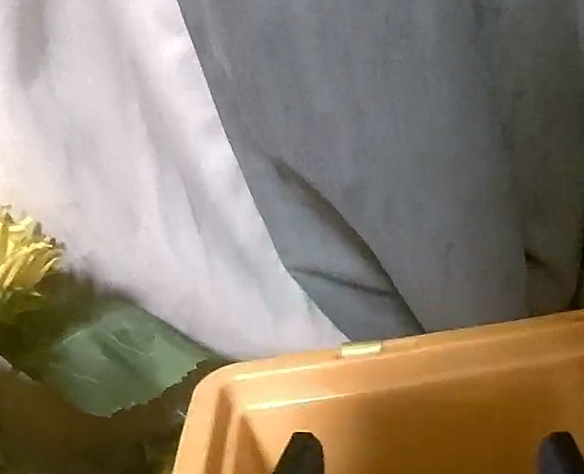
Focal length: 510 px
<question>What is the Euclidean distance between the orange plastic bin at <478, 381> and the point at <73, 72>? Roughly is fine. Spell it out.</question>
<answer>two hundred sixty-eight millimetres</answer>
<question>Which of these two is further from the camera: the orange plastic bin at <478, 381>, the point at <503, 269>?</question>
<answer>the point at <503, 269></answer>
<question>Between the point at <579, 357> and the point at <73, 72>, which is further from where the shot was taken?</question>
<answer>the point at <73, 72></answer>
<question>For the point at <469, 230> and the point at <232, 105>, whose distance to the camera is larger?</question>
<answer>the point at <232, 105></answer>
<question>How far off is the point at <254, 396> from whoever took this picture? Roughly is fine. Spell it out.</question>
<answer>two hundred twenty-seven millimetres</answer>
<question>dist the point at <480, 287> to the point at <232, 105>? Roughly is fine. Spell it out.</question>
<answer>one hundred seventy-seven millimetres</answer>
